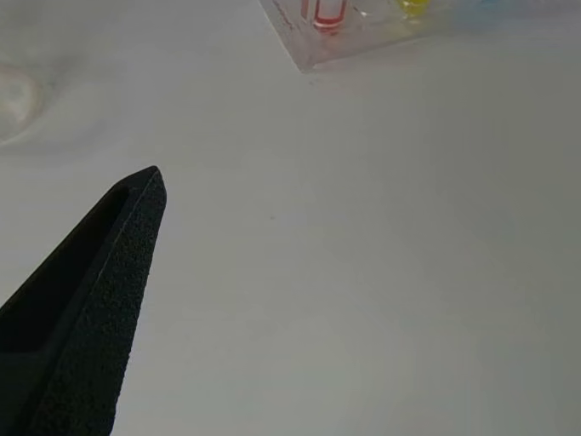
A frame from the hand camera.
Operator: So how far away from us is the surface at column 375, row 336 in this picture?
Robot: 12.5 in
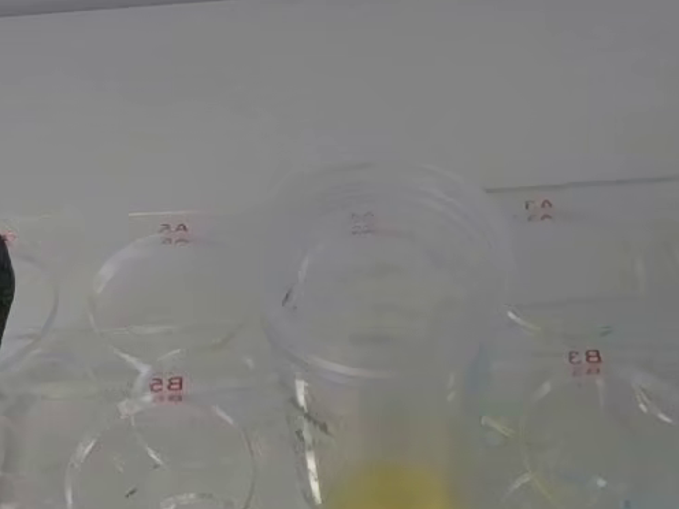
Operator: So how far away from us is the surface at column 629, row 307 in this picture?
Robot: 9.9 in
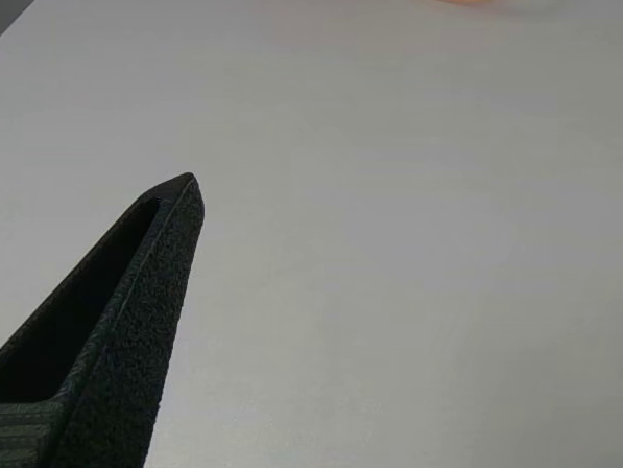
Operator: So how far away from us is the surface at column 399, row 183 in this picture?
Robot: 12.5 in
